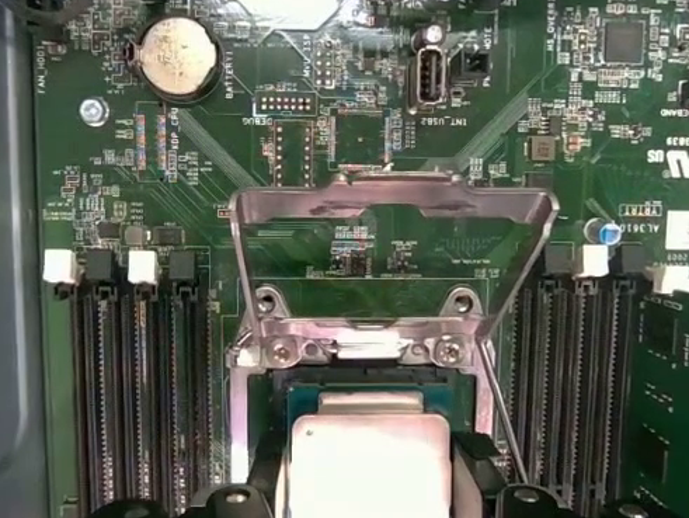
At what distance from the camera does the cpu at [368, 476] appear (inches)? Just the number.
6.0
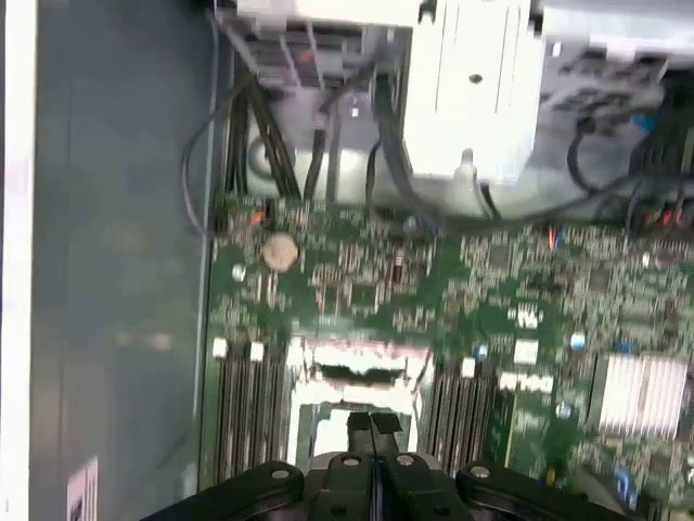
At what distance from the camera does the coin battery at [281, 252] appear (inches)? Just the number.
9.5
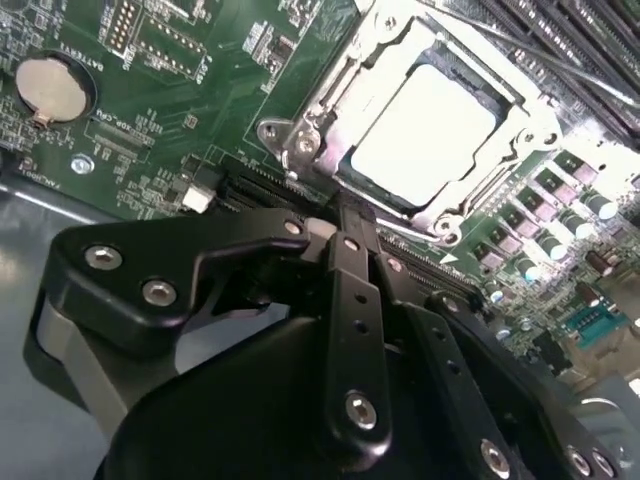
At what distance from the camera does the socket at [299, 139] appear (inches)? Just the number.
5.6
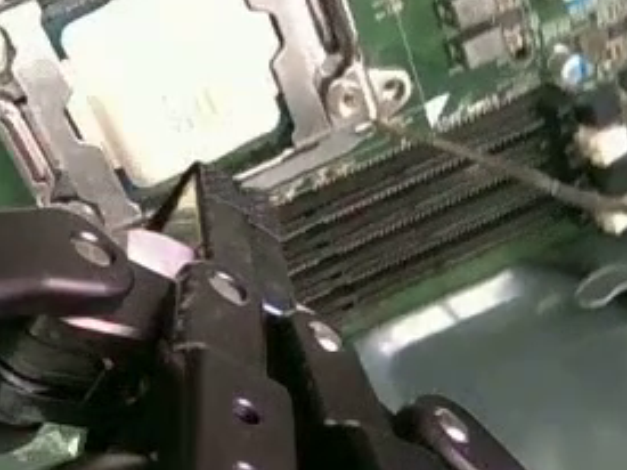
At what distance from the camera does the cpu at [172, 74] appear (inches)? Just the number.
8.0
